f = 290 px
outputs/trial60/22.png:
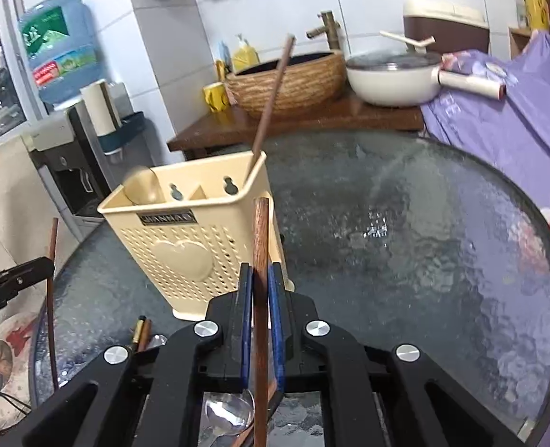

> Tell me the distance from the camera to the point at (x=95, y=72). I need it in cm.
79.5cm
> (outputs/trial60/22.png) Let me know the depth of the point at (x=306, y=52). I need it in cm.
101.4cm
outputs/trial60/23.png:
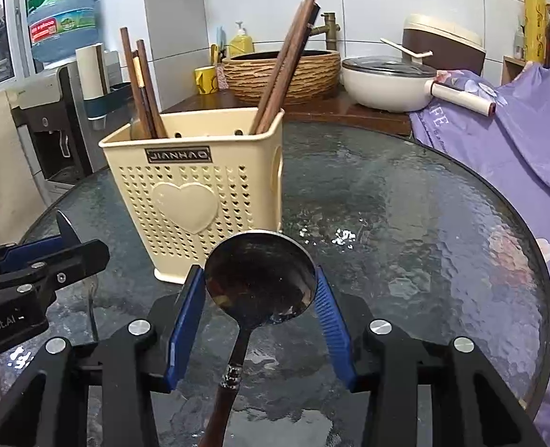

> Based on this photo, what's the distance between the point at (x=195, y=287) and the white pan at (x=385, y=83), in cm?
72.0cm
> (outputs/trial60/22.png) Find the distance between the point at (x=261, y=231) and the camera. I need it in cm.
12.4cm
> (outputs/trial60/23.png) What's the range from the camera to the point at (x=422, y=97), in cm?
64.4cm
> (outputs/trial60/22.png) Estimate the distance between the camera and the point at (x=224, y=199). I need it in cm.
18.6cm
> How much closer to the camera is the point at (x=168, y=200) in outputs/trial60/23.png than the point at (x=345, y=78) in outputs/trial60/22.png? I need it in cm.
59.5cm
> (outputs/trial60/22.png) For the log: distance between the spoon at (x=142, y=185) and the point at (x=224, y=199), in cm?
13.3cm
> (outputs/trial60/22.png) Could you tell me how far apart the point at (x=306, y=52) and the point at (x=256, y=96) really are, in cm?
43.5cm
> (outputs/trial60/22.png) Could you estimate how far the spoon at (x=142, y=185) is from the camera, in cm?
27.1cm
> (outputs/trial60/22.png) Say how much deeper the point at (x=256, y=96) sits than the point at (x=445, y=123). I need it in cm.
17.4cm
